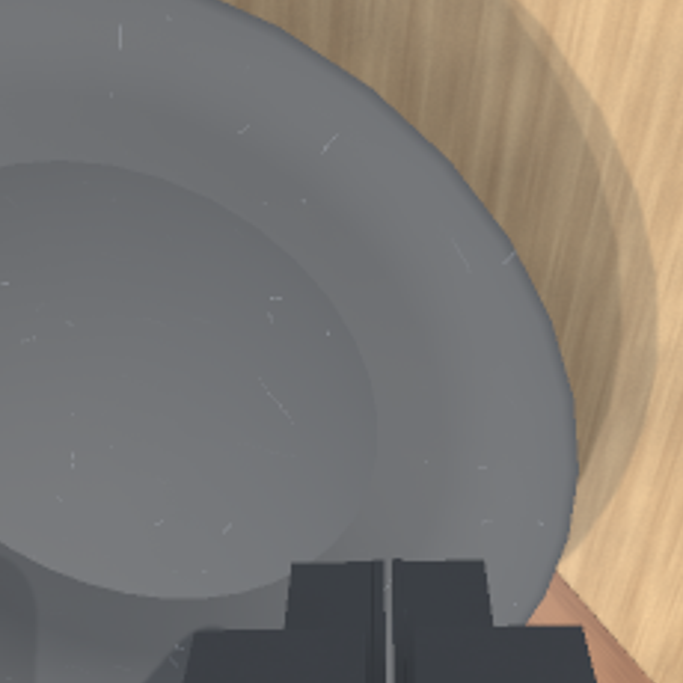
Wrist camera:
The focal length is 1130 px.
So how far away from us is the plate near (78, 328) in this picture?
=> About 29.7 centimetres
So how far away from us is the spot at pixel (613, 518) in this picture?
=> About 30.2 centimetres
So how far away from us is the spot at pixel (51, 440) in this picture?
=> About 31.9 centimetres
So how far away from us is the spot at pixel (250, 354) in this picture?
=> About 29.1 centimetres
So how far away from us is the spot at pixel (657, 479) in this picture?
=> About 29.3 centimetres
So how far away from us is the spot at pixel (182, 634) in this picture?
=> About 34.7 centimetres
